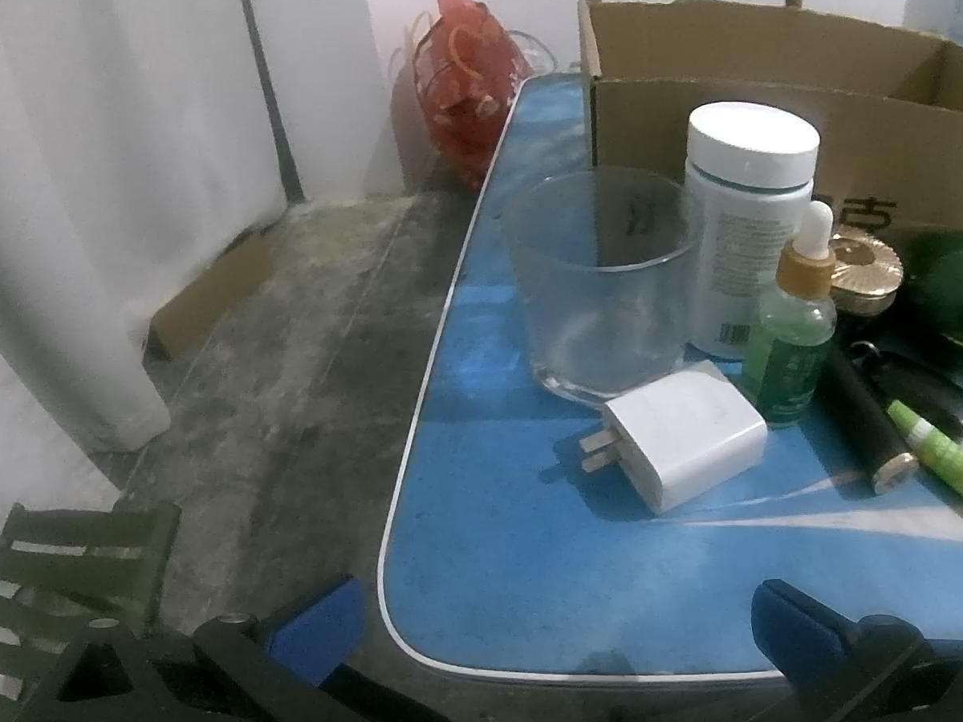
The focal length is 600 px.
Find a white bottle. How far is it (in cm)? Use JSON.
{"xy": [750, 156], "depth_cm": 18.6}
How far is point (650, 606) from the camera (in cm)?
20.0
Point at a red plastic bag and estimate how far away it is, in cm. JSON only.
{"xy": [469, 70], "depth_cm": 98.5}
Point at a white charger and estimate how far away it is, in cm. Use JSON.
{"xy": [684, 431], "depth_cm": 21.0}
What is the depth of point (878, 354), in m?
0.249
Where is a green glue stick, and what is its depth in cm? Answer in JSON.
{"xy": [933, 446], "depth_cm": 21.7}
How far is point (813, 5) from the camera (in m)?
1.225
